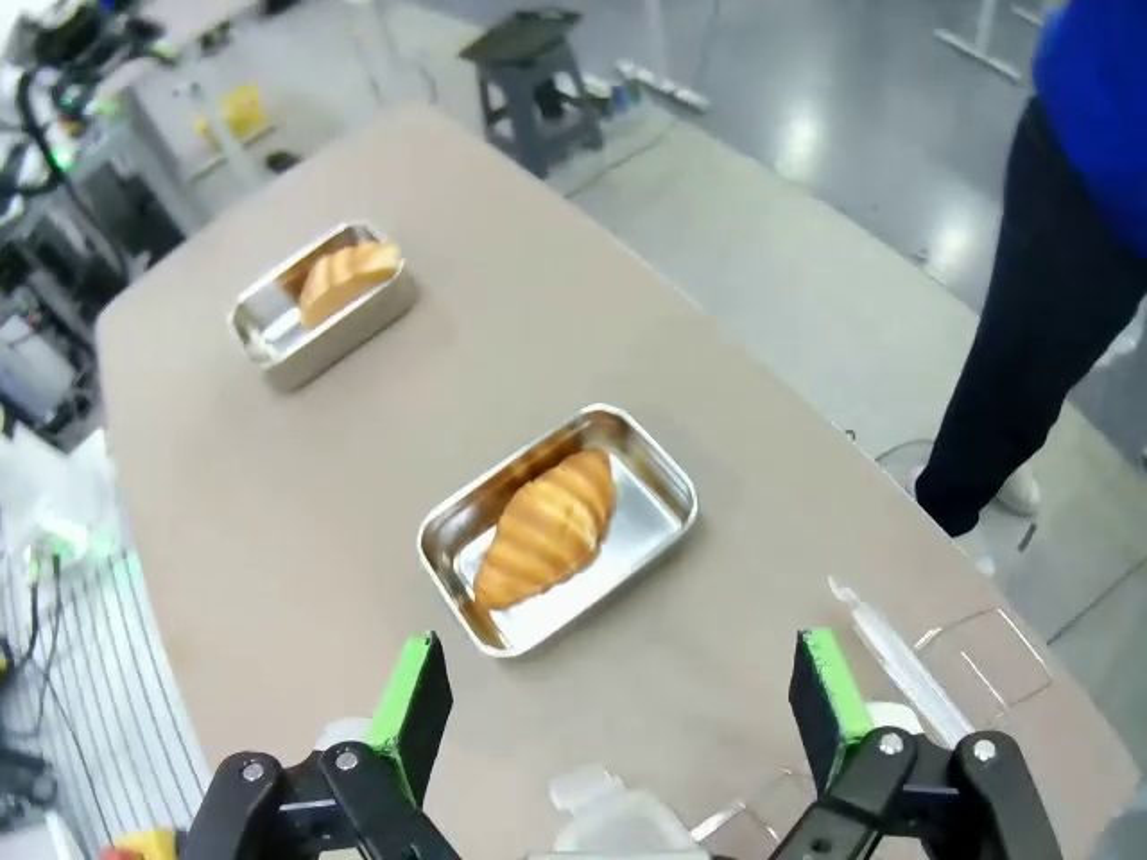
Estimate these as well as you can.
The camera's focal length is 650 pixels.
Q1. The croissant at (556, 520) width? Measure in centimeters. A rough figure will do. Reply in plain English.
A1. About 7 centimeters.

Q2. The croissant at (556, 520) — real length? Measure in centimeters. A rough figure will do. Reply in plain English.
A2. Somewhere around 12 centimeters.

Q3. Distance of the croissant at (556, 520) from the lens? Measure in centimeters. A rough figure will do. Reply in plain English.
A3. Depth: 46 centimeters.

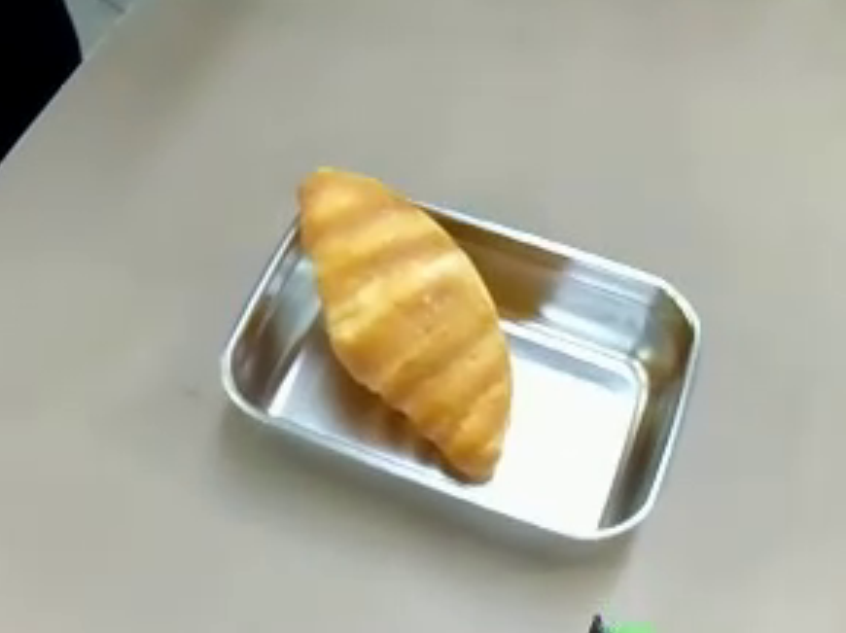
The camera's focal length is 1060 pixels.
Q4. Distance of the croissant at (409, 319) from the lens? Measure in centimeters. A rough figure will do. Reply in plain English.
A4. Depth: 42 centimeters.

